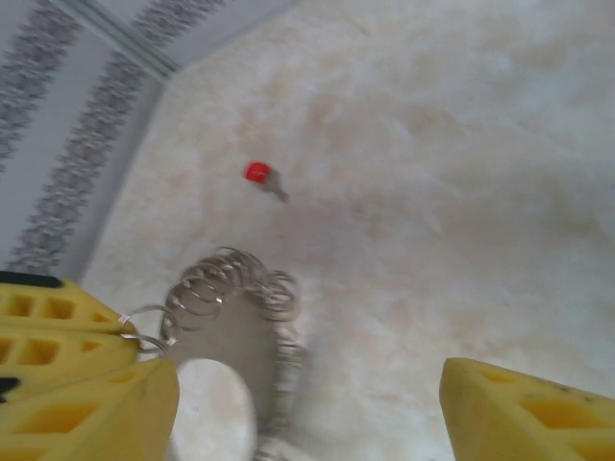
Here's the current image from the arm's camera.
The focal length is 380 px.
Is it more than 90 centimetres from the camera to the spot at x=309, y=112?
no

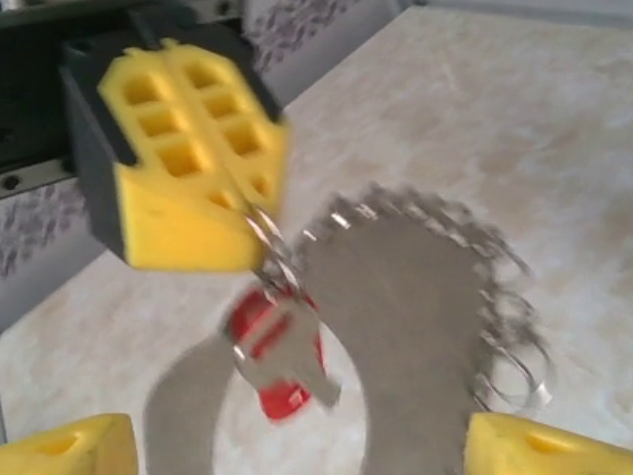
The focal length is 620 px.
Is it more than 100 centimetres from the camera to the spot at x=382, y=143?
no

